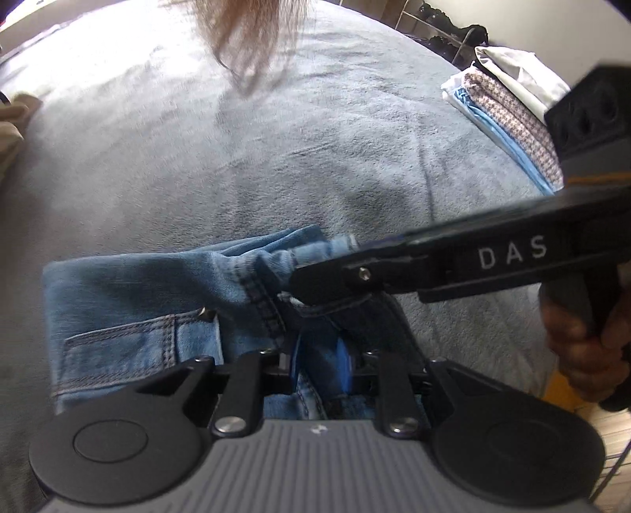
The segment joining point <232, 209> and the grey blanket located at <276, 158> has a length of 0.083 m.
The picture puts point <451, 214> at a depth of 0.315 m.
The range from the camera to the grey blanket located at <276, 158> is 0.298 m.
Looking through the camera, point <258, 386> is about 0.080 m away.
Measured from the camera, point <557, 175> is 0.374 m away.
Of point <197, 84> and point <232, 209>, the camera is closer to point <232, 209>.
Of point <260, 221> and point <323, 178>, the one in front from the camera's view is point <260, 221>.
